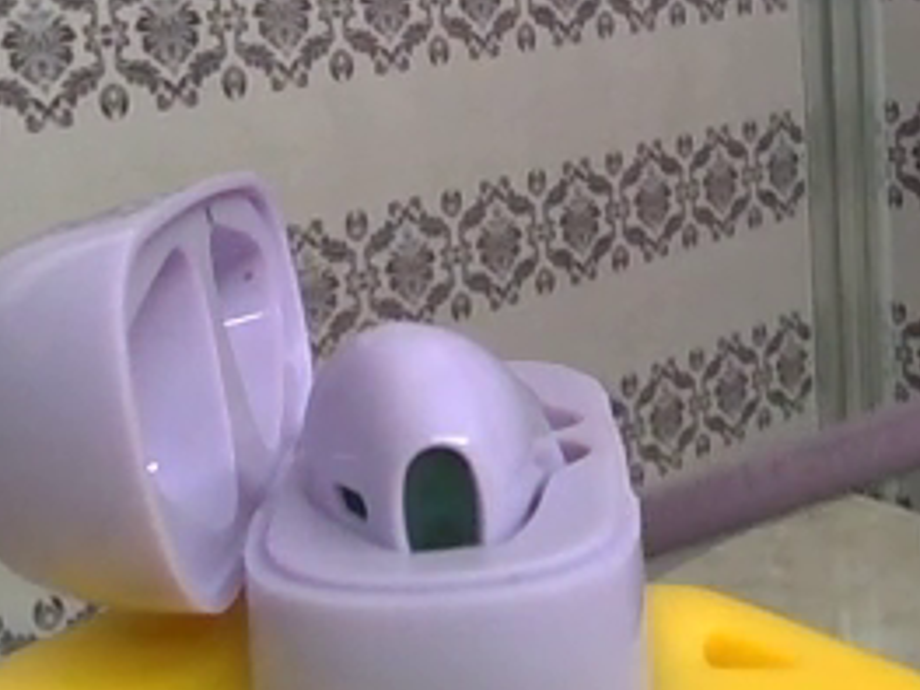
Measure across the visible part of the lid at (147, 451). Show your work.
Actual size ≈ 2.1 cm
Edge pixels: (74, 225), (199, 612)
Apparent size = √((199 - 74)² + (612 - 225)²) = 407 px
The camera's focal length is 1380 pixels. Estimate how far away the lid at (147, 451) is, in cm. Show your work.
Depth = focal length · actual size / apparent size = 1380 · 2.1 / 407 = 7.1 cm
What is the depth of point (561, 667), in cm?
6.3
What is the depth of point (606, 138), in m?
0.782
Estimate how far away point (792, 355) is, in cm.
90.3
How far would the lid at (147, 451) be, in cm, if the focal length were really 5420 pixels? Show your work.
Depth = focal length · actual size / apparent size = 5420 · 2.1 / 407 = 28.0 cm
